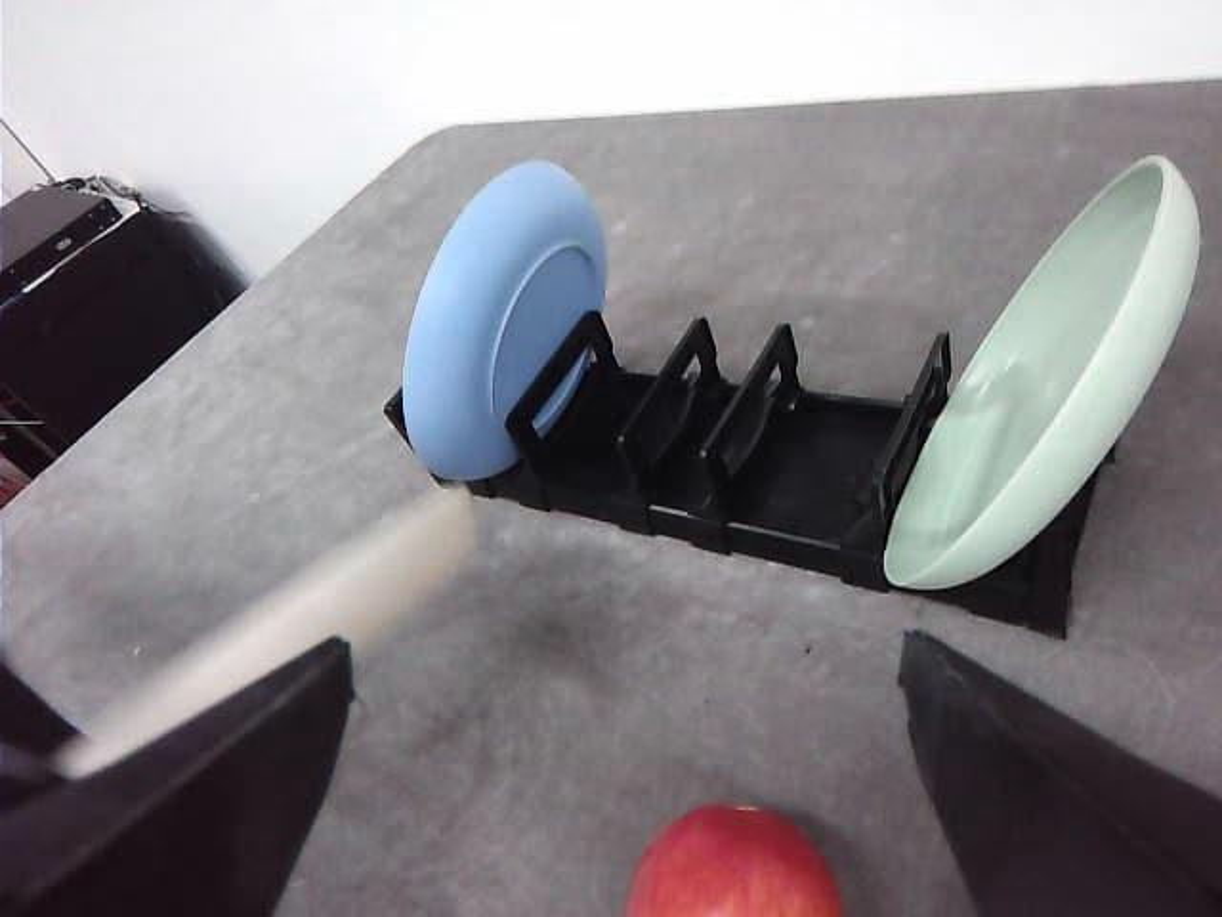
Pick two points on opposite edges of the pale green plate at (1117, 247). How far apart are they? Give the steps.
True size ≈ 17.0 cm
Edges: (918, 588), (1187, 184)
Size in the image = √((1187 − 918)² + (588 − 184)²) = 485 px
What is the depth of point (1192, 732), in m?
0.341
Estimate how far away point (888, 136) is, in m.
0.714
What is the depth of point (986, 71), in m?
0.702
